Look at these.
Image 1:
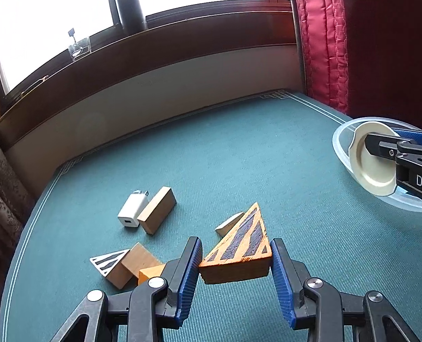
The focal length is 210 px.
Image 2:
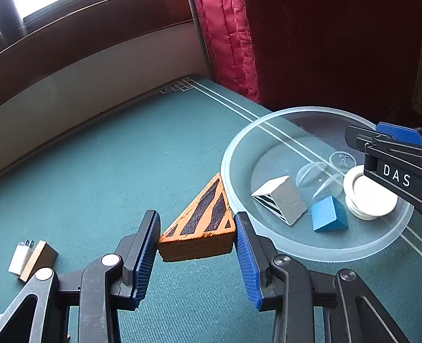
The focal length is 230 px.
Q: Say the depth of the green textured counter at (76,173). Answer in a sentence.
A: The green textured counter at (76,173) lies at roughly 34.4cm from the camera.
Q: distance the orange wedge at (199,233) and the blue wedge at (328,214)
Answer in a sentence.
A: The 3D distance between the orange wedge at (199,233) and the blue wedge at (328,214) comes to 14.8cm.
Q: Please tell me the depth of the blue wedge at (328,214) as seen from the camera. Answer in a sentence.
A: The estimated depth of the blue wedge at (328,214) from the camera is 19.6cm.
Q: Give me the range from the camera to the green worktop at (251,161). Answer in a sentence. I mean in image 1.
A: Judging by eye, the green worktop at (251,161) is 31.7cm from the camera.
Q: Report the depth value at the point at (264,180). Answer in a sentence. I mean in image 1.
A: The distance from the camera to the point at (264,180) is 27.6cm.
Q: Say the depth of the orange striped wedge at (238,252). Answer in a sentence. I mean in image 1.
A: In camera coordinates, the orange striped wedge at (238,252) has a depth of 10.6cm.
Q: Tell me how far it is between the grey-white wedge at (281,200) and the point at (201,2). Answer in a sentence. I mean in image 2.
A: Measured in 3D, the distance from the grey-white wedge at (281,200) to the point at (201,2) is 40.0cm.
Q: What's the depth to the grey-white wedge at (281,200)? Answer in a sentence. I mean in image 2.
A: Seen from the camera, the grey-white wedge at (281,200) lies at a depth of 21.5cm.
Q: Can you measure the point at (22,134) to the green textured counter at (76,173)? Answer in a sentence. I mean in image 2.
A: The distance of the point at (22,134) from the green textured counter at (76,173) is about 26.5cm.
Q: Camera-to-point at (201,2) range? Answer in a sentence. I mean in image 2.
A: The distance from the camera to the point at (201,2) is 36.2cm.
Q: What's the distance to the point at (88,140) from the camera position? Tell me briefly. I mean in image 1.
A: The point at (88,140) lies at roughly 55.6cm from the camera.
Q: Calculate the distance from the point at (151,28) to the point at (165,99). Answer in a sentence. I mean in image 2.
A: The point at (151,28) and the point at (165,99) sit about 18.0cm from each other.
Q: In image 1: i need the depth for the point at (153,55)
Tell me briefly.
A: From the lens, the point at (153,55) is about 47.7cm away.
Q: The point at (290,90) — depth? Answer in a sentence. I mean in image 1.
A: The distance from the camera to the point at (290,90) is 56.9cm.
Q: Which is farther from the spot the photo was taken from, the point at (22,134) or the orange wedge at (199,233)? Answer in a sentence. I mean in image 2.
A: Measured from the camera, the farther of the point at (22,134) and the orange wedge at (199,233) is the point at (22,134).
